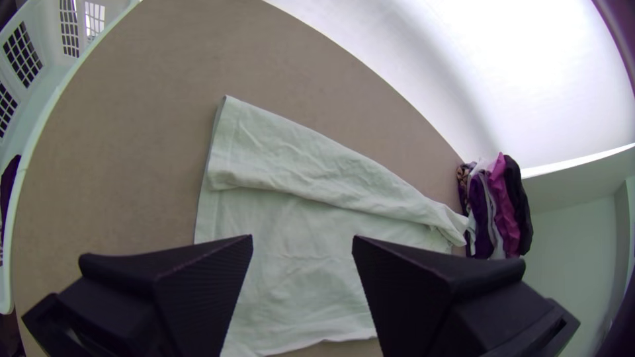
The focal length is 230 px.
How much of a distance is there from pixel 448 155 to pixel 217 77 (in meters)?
0.67

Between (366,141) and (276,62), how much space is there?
204 mm

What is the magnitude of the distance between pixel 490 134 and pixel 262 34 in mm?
822

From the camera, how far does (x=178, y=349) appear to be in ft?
0.14

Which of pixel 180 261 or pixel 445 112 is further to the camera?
pixel 445 112

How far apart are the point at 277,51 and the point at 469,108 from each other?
610mm

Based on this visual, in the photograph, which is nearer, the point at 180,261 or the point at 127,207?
the point at 180,261

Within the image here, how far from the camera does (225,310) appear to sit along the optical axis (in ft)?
0.25

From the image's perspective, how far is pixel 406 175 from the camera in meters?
0.44

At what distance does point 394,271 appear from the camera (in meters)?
0.07

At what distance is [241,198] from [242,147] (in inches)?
2.38

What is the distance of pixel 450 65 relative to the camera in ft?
1.44

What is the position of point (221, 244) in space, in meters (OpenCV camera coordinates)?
(-0.029, 0.022, 0.077)

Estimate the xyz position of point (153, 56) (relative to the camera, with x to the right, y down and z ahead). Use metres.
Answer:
(-0.195, -0.166, 0.219)

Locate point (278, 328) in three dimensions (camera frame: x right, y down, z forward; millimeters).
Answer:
(-29, 182, 243)

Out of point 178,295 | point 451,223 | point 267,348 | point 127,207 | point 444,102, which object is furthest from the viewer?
point 444,102

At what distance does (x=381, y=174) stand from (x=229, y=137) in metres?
0.25

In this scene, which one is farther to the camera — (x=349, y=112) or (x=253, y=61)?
(x=349, y=112)

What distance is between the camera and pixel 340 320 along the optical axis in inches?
11.33

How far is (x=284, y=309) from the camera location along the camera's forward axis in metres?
0.25

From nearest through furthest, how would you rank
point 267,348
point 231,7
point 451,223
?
point 267,348, point 231,7, point 451,223

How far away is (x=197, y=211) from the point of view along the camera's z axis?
227mm

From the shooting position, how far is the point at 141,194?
0.20 metres
